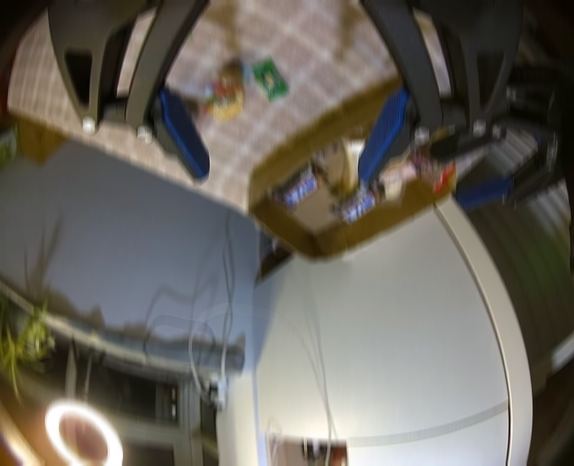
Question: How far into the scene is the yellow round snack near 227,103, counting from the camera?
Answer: 19.8 cm

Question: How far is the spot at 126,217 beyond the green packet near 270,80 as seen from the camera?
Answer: 38.1 cm

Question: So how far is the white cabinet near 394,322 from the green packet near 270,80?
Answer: 41.4 cm

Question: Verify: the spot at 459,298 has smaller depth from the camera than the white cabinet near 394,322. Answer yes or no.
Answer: yes

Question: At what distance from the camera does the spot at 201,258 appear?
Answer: 70.7 cm

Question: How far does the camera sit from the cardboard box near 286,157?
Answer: 25.1 cm

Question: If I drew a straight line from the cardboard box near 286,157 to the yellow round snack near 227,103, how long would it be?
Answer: 9.5 cm

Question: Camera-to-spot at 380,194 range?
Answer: 25.7 cm

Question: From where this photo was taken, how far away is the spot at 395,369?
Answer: 29.9 cm

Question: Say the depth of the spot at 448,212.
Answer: 31.6 cm

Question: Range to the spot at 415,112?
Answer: 6.1 cm

